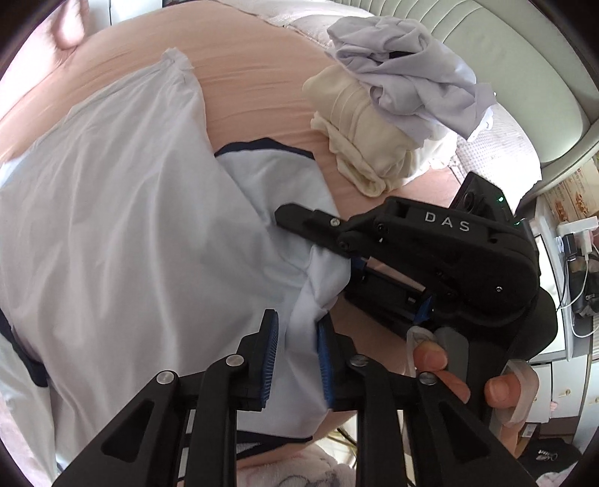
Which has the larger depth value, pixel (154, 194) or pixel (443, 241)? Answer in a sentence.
Depth comparison of pixel (154, 194) and pixel (443, 241): the farther is pixel (154, 194).
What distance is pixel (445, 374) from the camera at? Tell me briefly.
By my estimate, pixel (445, 374) is 3.1 in from the camera.
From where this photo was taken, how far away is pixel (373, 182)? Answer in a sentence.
The estimated depth of pixel (373, 182) from the camera is 7.7 in.
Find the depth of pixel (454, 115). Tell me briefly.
Along the camera's viewing axis, pixel (454, 115) is 4.1 in out.
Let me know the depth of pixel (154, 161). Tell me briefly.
The distance from the camera to pixel (154, 161) is 5.5 in.
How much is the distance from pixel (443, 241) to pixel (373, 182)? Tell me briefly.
Pixel (443, 241) and pixel (373, 182) sit about 5.3 in from each other.
